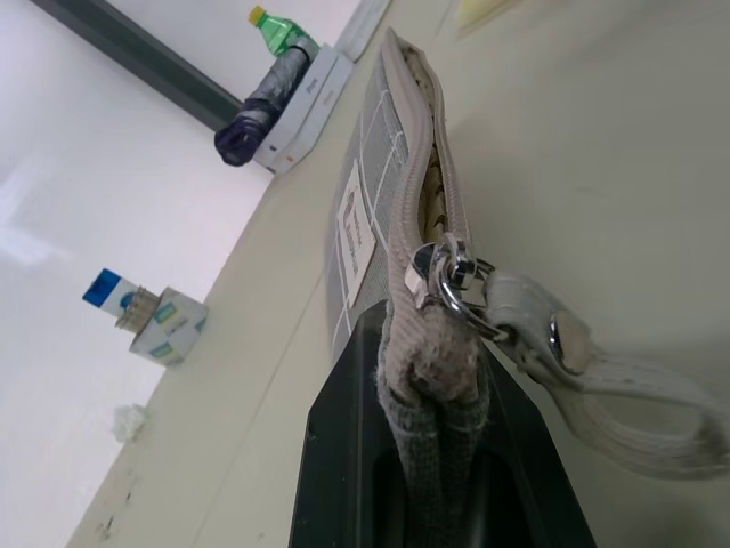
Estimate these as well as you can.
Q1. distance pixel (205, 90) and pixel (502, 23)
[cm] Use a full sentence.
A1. The segment joining pixel (205, 90) and pixel (502, 23) has a length of 77.9 cm.

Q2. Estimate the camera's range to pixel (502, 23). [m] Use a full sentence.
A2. Relative to the camera, pixel (502, 23) sits at a depth of 0.295 m.

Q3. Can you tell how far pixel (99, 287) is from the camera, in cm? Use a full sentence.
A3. Measured from the camera, pixel (99, 287) is 52.7 cm away.

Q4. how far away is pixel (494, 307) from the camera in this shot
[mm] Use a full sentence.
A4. The distance between the lens and pixel (494, 307) is 65 mm.

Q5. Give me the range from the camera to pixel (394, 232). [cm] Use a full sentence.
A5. Along the camera's viewing axis, pixel (394, 232) is 8.7 cm out.

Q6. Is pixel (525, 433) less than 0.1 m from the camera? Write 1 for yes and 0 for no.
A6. 1

